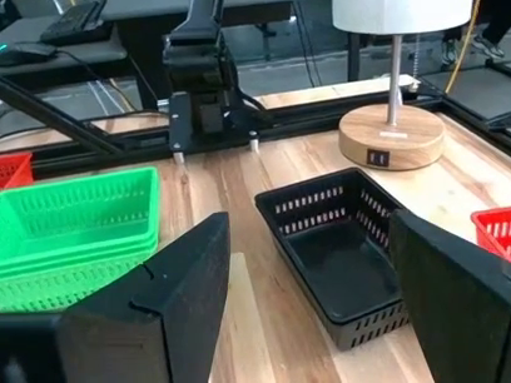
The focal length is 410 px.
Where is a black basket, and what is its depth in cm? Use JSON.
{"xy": [327, 213], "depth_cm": 40.5}
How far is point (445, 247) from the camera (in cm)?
8.1
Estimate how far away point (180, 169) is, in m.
0.54
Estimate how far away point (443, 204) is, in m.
0.44
